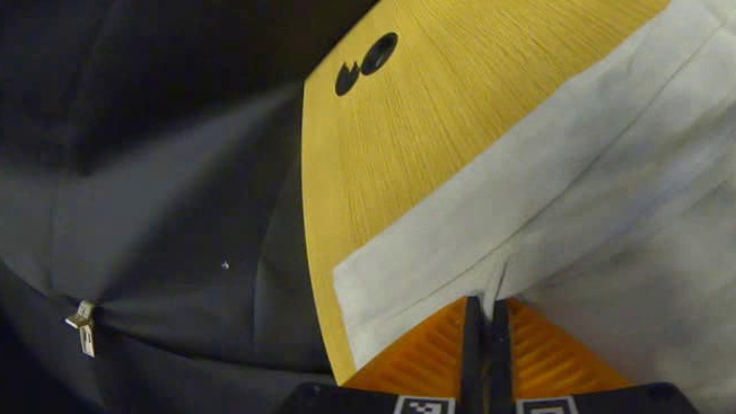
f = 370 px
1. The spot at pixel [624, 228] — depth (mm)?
104 millimetres
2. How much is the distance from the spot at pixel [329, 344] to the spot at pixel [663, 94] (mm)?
258 millimetres
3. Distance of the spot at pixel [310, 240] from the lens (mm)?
301 millimetres
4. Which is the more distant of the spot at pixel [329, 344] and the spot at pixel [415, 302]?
The spot at pixel [329, 344]
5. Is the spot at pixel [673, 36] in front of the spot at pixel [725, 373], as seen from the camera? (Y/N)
N
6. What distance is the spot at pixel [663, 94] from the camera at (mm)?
96 millimetres
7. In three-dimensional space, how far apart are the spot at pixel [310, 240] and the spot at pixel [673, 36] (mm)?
291 millimetres
